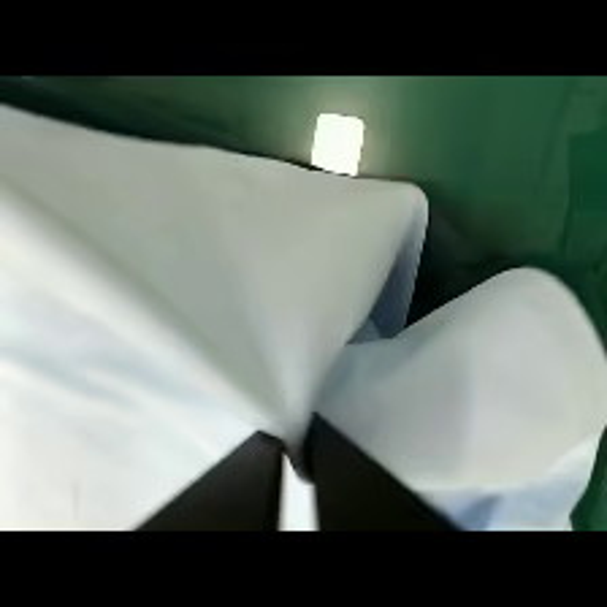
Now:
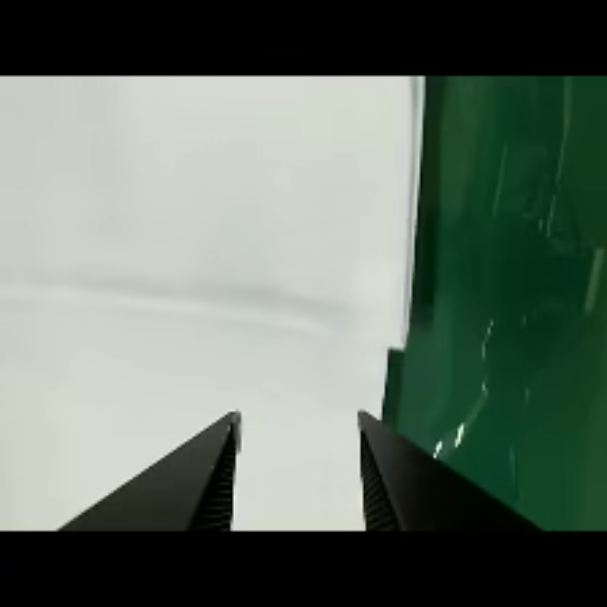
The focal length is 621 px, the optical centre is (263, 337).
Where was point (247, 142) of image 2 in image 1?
out of view
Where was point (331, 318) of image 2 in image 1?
out of view
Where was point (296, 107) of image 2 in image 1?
out of view
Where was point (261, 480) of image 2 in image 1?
out of view
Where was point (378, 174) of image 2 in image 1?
out of view
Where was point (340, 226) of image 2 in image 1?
out of view
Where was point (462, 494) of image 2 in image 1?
on the gripper
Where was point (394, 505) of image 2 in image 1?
on the gripper
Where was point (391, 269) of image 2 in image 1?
out of view
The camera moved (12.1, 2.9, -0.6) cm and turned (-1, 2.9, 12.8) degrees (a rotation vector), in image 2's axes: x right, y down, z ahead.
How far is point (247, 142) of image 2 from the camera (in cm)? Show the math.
In image 1: out of view, so can't triangulate
Estimated depth ≈ 23.8 cm
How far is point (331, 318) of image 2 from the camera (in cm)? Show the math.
In image 1: out of view, so can't triangulate
Estimated depth ≈ 25.1 cm
